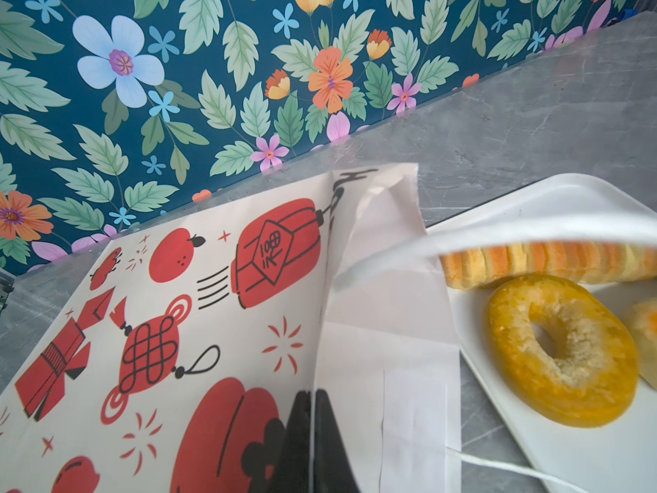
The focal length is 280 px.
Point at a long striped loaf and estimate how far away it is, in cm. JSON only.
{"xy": [588, 262], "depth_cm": 20.7}
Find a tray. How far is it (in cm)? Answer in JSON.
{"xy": [635, 456], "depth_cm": 17.4}
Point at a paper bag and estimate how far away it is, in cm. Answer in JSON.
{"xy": [205, 374], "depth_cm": 14.2}
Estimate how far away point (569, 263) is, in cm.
21.1
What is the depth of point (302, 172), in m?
0.41
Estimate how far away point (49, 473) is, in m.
0.16
